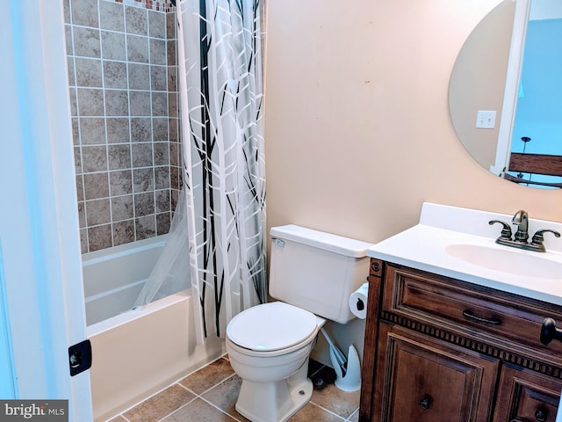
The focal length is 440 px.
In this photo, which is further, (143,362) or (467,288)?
(143,362)

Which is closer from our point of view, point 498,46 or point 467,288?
point 467,288

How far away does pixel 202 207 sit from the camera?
2166 mm

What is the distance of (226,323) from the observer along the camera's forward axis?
7.78 ft

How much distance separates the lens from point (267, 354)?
1812 millimetres

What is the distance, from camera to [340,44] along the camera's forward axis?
206 centimetres

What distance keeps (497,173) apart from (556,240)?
324mm

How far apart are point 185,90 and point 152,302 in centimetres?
104

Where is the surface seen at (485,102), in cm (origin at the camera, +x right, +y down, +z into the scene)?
(82, -43, 176)

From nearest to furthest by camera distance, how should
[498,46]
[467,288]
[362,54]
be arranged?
[467,288]
[498,46]
[362,54]

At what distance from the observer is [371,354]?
1.68 meters

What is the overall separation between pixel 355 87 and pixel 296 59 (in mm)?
372

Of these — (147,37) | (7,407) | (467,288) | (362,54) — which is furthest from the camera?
(147,37)

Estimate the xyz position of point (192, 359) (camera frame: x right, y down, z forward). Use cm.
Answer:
(-47, 79, 234)

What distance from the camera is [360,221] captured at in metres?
2.15

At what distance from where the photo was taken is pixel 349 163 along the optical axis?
7.03ft

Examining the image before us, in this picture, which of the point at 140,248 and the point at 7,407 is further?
the point at 140,248

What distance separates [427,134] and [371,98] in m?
0.31

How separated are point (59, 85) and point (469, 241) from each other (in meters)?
1.57

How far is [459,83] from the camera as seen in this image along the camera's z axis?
1.78 metres

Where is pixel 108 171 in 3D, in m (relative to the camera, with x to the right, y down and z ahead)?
(-1.04, -0.24, 2.66)

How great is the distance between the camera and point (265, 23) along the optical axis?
90.4 inches

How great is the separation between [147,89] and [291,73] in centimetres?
102
